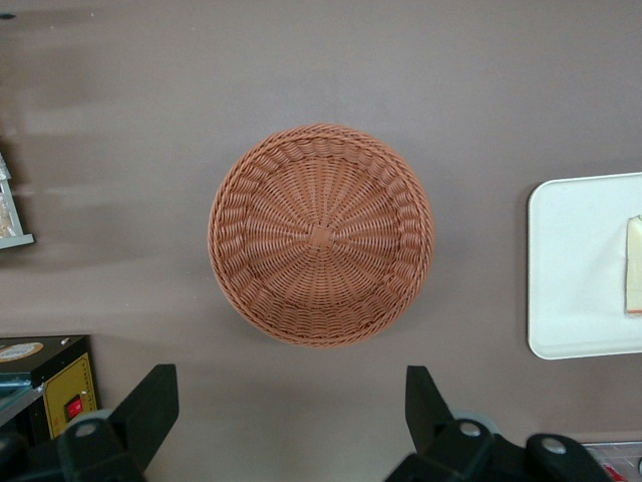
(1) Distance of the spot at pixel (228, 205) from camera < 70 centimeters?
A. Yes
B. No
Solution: A
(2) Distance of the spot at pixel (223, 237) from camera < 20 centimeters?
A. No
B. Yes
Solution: A
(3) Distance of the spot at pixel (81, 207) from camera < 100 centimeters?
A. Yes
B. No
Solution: A
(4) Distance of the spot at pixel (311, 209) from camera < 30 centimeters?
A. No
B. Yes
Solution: A
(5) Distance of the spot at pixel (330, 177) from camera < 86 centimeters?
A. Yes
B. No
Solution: A
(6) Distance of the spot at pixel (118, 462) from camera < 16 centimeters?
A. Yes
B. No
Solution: A
